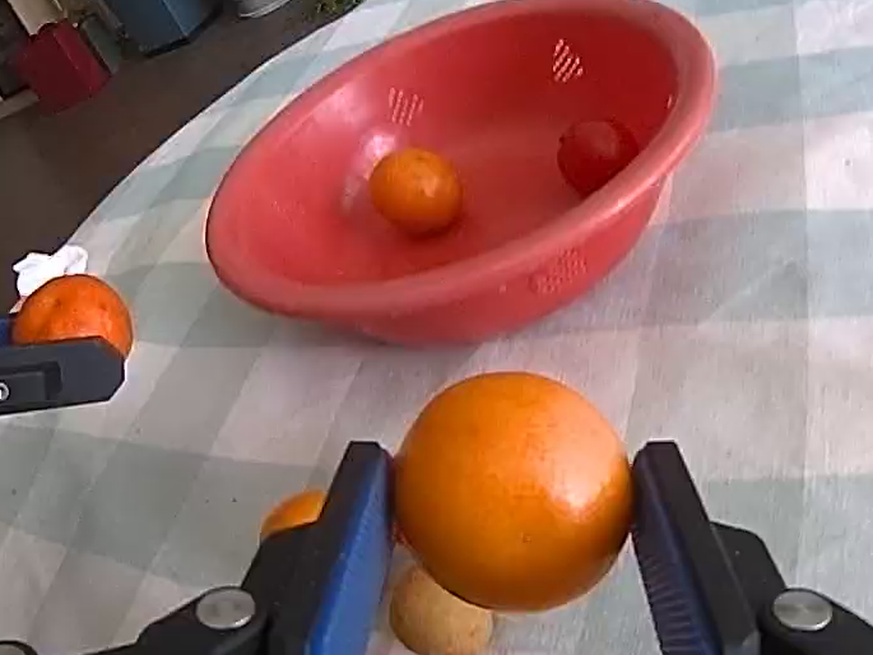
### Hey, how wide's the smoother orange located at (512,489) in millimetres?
35

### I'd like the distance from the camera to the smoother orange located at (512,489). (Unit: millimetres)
106

